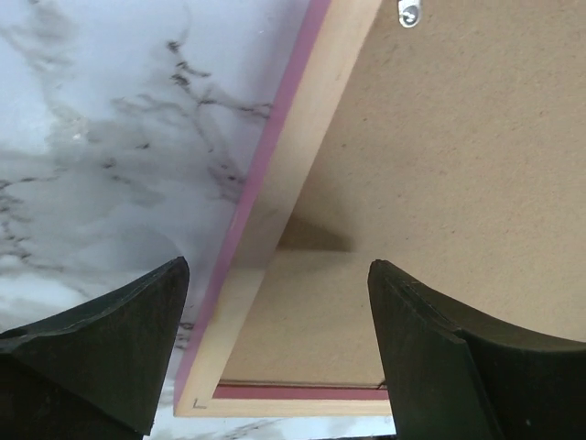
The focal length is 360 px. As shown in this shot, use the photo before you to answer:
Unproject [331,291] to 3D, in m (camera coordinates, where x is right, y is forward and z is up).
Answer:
(0.019, 0.183, -0.034)

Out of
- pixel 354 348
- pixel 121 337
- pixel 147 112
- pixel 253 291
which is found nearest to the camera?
pixel 121 337

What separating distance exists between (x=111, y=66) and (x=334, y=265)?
0.121 m

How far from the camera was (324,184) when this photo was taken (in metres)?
0.150

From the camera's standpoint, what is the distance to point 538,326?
0.812 ft

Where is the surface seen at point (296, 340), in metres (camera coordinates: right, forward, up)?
(0.000, 0.195, -0.063)

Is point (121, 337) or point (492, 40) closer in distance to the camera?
point (121, 337)

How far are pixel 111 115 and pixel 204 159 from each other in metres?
0.034

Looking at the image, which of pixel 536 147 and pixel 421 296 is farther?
pixel 536 147

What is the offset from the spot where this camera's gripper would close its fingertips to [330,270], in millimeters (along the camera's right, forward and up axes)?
(24, 27, -4)

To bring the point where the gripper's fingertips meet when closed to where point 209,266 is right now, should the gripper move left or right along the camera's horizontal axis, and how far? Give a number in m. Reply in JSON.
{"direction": "left", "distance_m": 0.032}

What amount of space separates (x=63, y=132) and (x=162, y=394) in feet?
0.473

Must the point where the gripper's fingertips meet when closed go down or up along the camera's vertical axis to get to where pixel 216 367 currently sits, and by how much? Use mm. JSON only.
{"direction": "down", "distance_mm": 53}

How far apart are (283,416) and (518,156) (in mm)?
194

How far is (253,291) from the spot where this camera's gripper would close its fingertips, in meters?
0.020

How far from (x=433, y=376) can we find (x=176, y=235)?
0.356 feet

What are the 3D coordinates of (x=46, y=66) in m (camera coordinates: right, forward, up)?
(-0.076, 0.108, 0.048)

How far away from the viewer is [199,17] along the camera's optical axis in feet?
0.367

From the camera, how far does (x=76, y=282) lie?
14.7 centimetres

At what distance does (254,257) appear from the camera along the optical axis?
0.150m

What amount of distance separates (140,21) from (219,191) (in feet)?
0.203

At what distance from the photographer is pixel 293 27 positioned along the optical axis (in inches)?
4.72

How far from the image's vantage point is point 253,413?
20.7cm

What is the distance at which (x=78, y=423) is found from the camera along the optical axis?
0.238ft

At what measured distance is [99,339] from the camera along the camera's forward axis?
79mm

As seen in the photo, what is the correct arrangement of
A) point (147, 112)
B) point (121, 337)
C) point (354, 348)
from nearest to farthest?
point (121, 337)
point (147, 112)
point (354, 348)
